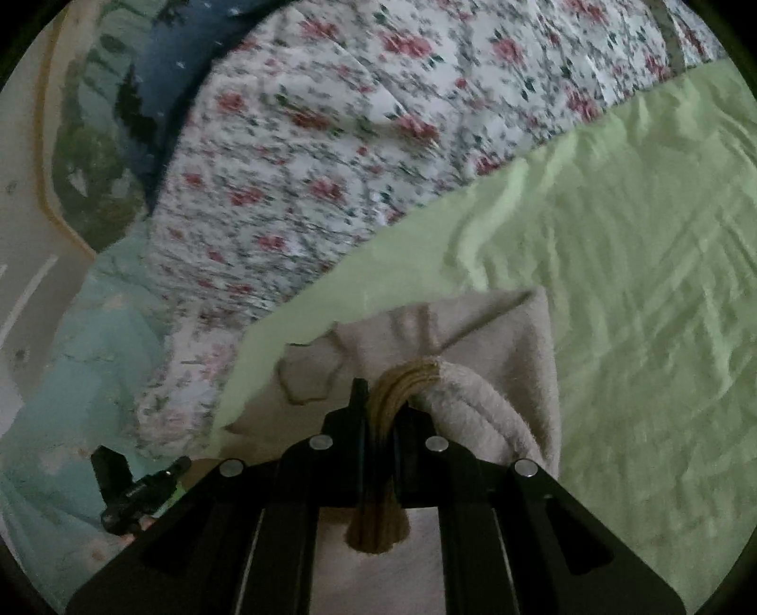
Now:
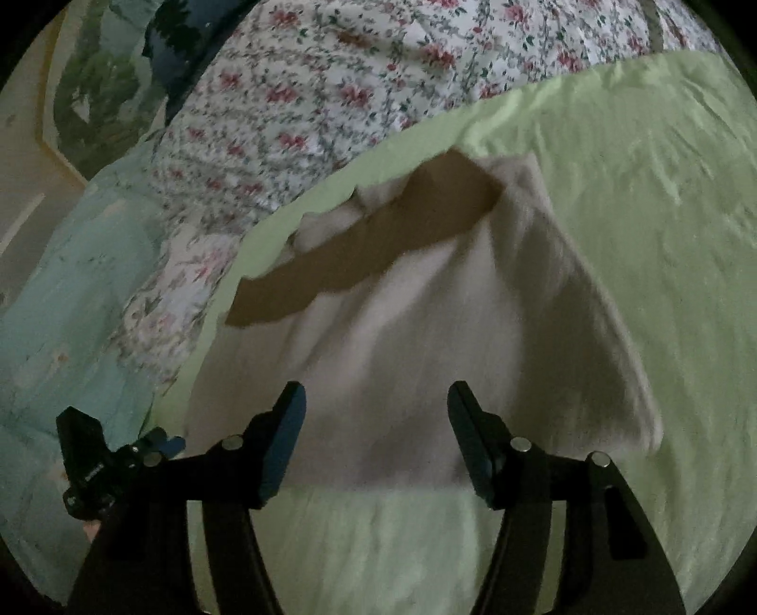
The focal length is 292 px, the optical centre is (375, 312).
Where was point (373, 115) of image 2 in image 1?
[351, 211]
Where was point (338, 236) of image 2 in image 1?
[320, 382]
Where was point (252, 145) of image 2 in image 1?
[230, 252]
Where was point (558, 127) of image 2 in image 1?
[578, 231]
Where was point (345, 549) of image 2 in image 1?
out of view
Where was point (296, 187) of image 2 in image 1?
[286, 288]
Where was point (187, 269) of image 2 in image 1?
[191, 369]
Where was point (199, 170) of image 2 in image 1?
[187, 269]
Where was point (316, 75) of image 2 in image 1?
[278, 170]
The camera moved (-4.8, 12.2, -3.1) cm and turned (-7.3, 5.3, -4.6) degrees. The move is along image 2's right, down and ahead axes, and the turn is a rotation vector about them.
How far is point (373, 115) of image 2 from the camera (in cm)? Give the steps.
In image 1: (351, 211)
Lens distortion: too large to triangulate
Depth by eye ≈ 38.0 cm
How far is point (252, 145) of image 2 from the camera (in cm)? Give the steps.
In image 1: (230, 252)
Lens distortion: too large to triangulate
Depth by eye ≈ 42.2 cm
